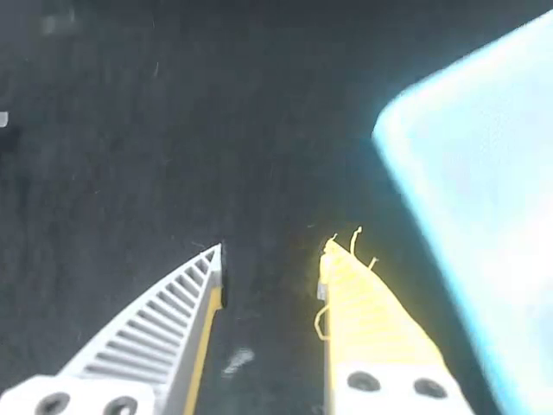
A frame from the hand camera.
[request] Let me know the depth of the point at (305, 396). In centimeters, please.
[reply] 19.4 centimeters
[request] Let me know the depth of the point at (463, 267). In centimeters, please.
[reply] 21.7 centimeters
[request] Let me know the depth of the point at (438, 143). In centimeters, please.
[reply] 23.4 centimeters
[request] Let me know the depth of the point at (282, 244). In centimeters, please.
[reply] 21.5 centimeters
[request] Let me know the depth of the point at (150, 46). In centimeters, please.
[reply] 25.0 centimeters
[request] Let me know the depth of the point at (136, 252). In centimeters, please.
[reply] 20.8 centimeters
